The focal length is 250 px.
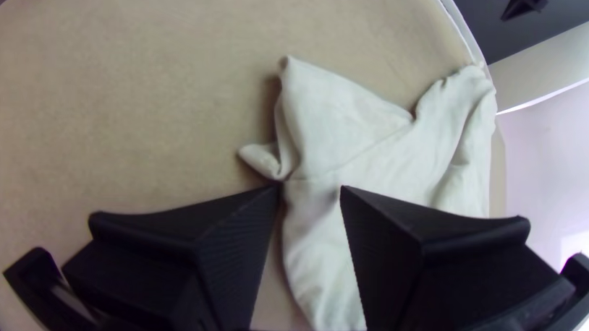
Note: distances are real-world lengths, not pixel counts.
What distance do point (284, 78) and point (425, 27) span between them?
342 mm

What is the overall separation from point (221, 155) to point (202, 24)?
7.4 centimetres

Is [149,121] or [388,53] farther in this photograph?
[388,53]

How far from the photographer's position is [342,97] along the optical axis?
0.140m

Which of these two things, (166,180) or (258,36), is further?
(258,36)

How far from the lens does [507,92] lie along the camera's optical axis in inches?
34.00

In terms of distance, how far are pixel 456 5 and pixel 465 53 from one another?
3.095 ft

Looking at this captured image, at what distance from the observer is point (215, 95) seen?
117mm

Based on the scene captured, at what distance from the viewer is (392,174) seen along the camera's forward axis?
0.531 ft

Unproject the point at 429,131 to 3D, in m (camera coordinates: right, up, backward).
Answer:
(0.123, 0.028, -0.203)

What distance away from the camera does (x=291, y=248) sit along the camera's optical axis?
0.385 feet

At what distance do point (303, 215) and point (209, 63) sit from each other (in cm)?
8.9

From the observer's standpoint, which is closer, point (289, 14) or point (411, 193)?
point (289, 14)

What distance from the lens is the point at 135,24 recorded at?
3.68 inches

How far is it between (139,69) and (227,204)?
0.265 feet

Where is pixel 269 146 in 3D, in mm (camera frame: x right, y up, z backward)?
(-12, 9, -122)

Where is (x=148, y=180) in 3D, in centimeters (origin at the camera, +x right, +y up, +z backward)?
(-6.2, -0.8, -9.4)

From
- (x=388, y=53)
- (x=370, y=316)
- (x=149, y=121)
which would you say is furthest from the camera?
(x=388, y=53)

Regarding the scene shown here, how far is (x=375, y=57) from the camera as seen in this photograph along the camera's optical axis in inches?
8.00

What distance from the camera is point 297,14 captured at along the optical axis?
158 millimetres

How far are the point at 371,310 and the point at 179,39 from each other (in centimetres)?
14.7

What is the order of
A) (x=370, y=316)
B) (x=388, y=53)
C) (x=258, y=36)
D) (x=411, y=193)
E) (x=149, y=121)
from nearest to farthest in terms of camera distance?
1. (x=370, y=316)
2. (x=149, y=121)
3. (x=258, y=36)
4. (x=411, y=193)
5. (x=388, y=53)

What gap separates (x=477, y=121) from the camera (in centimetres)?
26.9
